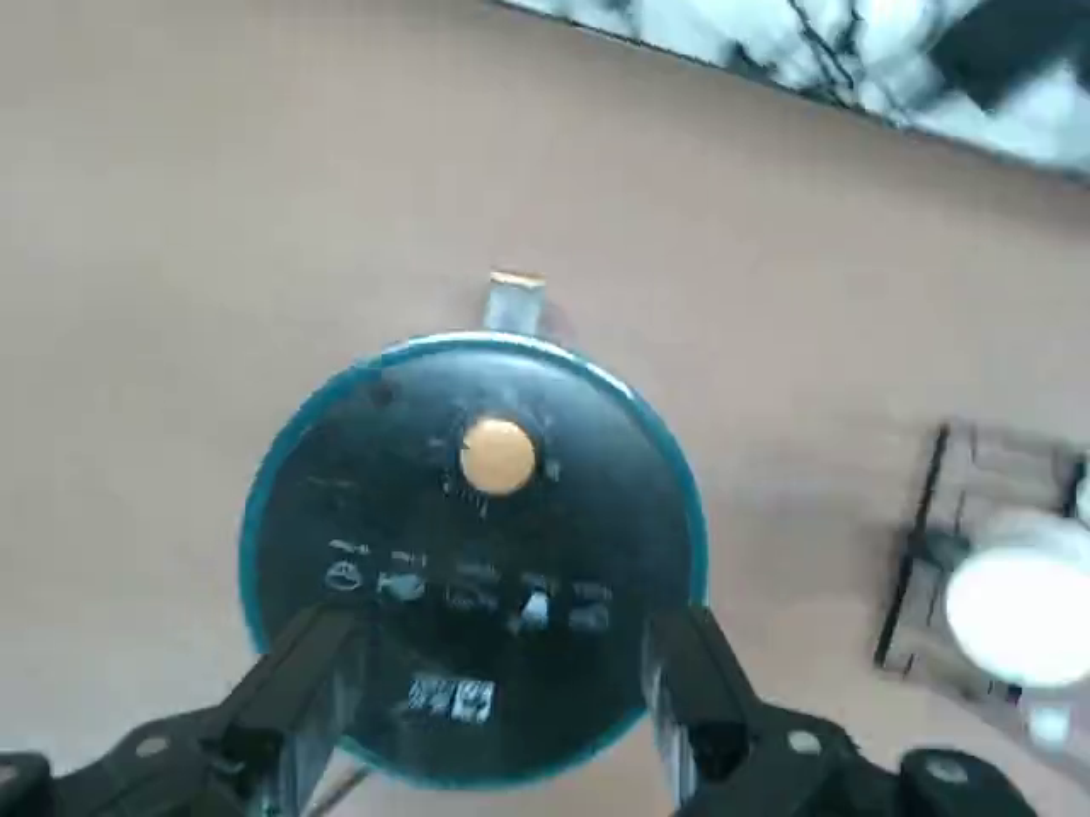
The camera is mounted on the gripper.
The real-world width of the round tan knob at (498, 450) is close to 1.2 in.
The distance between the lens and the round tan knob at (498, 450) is 10.6 in.
